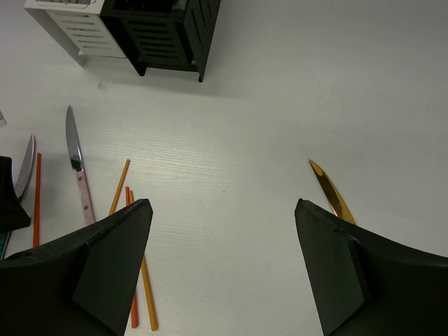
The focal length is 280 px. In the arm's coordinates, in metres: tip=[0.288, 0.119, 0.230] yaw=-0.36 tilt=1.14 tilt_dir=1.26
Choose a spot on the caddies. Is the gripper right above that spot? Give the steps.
Caddies: at (168, 31)
Where the gripper would land: (242, 229)
Gap right in the image ≈ -0.082 m
Gap up in the image ≈ 0.240 m
Image right, in the arm's axes = (cos(yaw), sin(yaw)) = (cos(-0.36), sin(-0.36)) = (0.936, -0.352)
Image up, in the arm's axes = (-sin(yaw), cos(yaw)) = (0.352, 0.936)
Move = gap right × image right + gap up × image up = -0.082 × (0.936, -0.352) + 0.240 × (0.352, 0.936) = (0.008, 0.254) m
Goal = tip + move = (0.288, 0.119) + (0.008, 0.254) = (0.296, 0.373) m
Distance to move = √(0.008² + 0.254²) = 0.254 m
Lined up (within 0.02 m)? 0.254 ≥ 0.02, so no
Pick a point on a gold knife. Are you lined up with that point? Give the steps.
Gold knife: at (329, 191)
Where the gripper would land: (242, 229)
Gap right in the image ≈ 0.119 m
Gap up in the image ≈ 0.049 m
Image right, in the arm's axes = (cos(yaw), sin(yaw)) = (cos(-0.36), sin(-0.36)) = (0.936, -0.352)
Image up, in the arm's axes = (-sin(yaw), cos(yaw)) = (0.352, 0.936)
Move = gap right × image right + gap up × image up = 0.119 × (0.936, -0.352) + 0.049 × (0.352, 0.936) = (0.129, 0.004) m
Goal = tip + move = (0.288, 0.119) + (0.129, 0.004) = (0.417, 0.123) m
Distance to move = √(0.129² + 0.004²) = 0.129 m
Lined up (within 0.02 m)? 0.129 ≥ 0.02, so no
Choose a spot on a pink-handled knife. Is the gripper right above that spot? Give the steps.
Pink-handled knife: at (79, 168)
Where the gripper would land: (242, 229)
Gap right in the image ≈ -0.245 m
Gap up in the image ≈ 0.092 m
Image right, in the arm's axes = (cos(yaw), sin(yaw)) = (cos(-0.36), sin(-0.36)) = (0.936, -0.352)
Image up, in the arm's axes = (-sin(yaw), cos(yaw)) = (0.352, 0.936)
Move = gap right × image right + gap up × image up = -0.245 × (0.936, -0.352) + 0.092 × (0.352, 0.936) = (-0.197, 0.172) m
Goal = tip + move = (0.288, 0.119) + (-0.197, 0.172) = (0.091, 0.291) m
Distance to move = √((-0.197)² + 0.172²) = 0.262 m
Lined up (within 0.02 m)? 0.262 ≥ 0.02, so no
